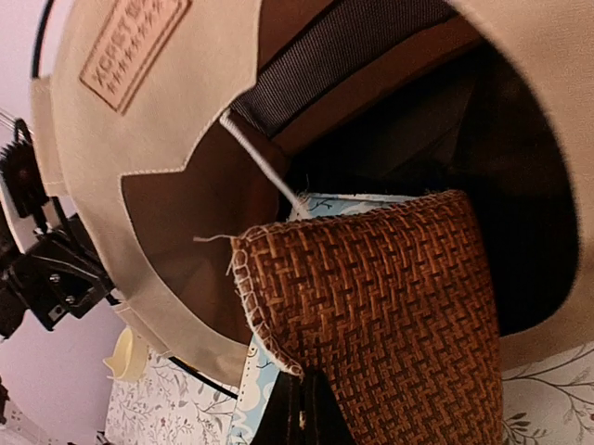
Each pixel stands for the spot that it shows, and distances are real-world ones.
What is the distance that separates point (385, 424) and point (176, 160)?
14.2 centimetres

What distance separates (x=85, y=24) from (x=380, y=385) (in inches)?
7.59

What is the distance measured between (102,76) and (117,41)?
1.8 cm

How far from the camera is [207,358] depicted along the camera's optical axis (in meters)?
0.255

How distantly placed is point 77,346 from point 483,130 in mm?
990

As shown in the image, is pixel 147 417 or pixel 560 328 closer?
pixel 560 328

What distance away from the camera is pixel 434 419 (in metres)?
0.118

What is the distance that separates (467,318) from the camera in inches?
5.52

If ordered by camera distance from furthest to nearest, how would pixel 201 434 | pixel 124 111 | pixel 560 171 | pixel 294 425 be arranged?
1. pixel 201 434
2. pixel 560 171
3. pixel 124 111
4. pixel 294 425

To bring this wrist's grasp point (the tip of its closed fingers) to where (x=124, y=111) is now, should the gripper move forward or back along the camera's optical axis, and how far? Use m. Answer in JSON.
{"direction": "forward", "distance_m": 0.023}

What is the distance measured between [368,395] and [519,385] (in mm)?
146

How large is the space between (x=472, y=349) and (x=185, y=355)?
8.80 inches

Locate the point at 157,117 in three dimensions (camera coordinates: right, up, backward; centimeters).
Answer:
(-5.8, 4.3, -11.7)

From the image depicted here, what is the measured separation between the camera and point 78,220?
199 mm

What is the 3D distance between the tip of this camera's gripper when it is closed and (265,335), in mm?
20

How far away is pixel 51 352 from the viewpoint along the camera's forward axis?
0.615 meters

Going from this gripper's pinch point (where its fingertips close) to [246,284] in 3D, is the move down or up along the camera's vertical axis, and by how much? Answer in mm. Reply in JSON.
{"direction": "up", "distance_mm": 31}

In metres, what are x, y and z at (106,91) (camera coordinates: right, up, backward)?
(-0.082, 0.056, -0.111)

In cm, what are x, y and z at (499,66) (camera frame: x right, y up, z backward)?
(22.2, 17.1, -27.3)

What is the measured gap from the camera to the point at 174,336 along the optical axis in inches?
9.14

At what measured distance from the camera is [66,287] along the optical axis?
191 millimetres

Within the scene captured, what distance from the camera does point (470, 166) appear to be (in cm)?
26.0

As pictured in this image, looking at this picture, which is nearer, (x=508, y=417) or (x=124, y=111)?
(x=124, y=111)

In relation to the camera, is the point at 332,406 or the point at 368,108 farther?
the point at 368,108

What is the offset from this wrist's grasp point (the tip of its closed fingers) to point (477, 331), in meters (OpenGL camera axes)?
(0.091, -0.005, -0.047)

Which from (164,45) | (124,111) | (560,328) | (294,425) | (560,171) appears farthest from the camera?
(560,171)

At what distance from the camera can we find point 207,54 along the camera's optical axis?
0.097 m
